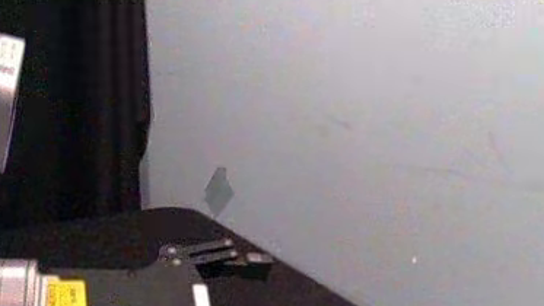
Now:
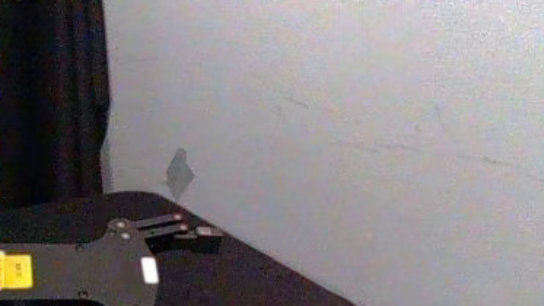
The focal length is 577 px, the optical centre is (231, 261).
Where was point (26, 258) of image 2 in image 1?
[80, 284]
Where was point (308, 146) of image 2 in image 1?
[352, 167]
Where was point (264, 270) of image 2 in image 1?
[305, 290]
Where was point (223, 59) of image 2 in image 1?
[267, 78]
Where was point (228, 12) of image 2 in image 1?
[273, 32]
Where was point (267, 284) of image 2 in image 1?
out of view
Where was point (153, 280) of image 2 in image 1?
out of view
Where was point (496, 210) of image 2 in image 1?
out of view
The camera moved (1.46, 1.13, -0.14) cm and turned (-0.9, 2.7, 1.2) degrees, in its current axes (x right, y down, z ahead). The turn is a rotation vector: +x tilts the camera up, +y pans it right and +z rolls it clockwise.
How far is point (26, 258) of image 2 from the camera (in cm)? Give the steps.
In image 1: (80, 284)
Lens distortion: small
With the camera's turn undone = (80, 284) rotated by (0.9, -2.7, -1.2) degrees = (51, 279)
Parallax in x = 51 - 26 = 25 px
Pixels from centre = 51 - 231 = -180 px
Depth = (focal length · move right - pixels from centre · move ahead) / parallax = (577 · 1.46 - (-180) · (-0.14)) / 25 = (842.42 - 25.2) / 25 = 817.22 / 25 = 32.7 cm
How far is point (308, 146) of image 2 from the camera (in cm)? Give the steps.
In image 1: (352, 167)
Lens distortion: small
With the camera's turn undone = (352, 167) rotated by (0.9, -2.7, -1.2) degrees = (322, 156)
Parallax in x = 322 - 308 = 14 px
Pixels from centre = 322 - 231 = 91 px
Depth = (focal length · move right - pixels from centre · move ahead) / parallax = (577 · 1.46 - 91 · (-0.14)) / 14 = (842.42 - (-12.74)) / 14 = 855.16 / 14 = 61.1 cm
